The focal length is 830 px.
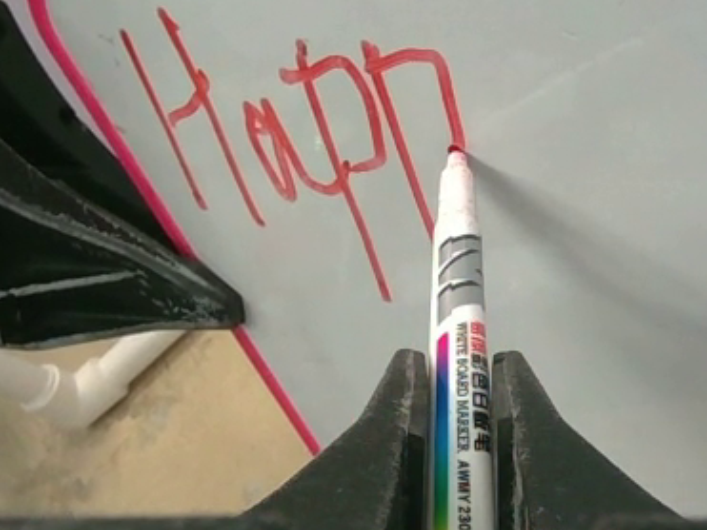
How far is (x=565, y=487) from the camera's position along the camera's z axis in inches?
3.73

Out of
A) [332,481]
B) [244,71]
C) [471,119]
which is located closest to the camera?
[332,481]

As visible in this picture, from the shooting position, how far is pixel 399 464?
10.6 cm

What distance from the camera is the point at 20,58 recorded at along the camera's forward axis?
0.278m

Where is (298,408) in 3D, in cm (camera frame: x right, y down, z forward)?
(-2.0, 5.4, 31.4)

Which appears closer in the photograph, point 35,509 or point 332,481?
point 332,481

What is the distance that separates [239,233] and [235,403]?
28.5 centimetres

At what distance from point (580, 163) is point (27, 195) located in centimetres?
16.8

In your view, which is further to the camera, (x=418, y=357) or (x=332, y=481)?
(x=418, y=357)

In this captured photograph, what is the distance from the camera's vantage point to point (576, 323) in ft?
0.705

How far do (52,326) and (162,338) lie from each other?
0.290 metres

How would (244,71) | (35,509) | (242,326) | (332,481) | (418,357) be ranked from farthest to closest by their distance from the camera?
(35,509) → (242,326) → (244,71) → (418,357) → (332,481)

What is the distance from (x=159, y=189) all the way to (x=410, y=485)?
18.4 centimetres

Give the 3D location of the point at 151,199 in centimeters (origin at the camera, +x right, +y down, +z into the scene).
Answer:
(-6.4, -2.1, 27.9)

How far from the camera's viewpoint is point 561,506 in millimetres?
88

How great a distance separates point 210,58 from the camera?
22.7 centimetres

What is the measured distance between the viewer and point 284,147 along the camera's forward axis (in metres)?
0.233

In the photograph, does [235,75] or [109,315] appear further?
[109,315]

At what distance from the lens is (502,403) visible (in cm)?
13.0

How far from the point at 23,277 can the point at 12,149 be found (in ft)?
0.136

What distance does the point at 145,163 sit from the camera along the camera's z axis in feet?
0.884

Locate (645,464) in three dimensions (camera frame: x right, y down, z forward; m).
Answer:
(0.086, 0.059, 0.233)

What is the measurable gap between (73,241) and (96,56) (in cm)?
6.0
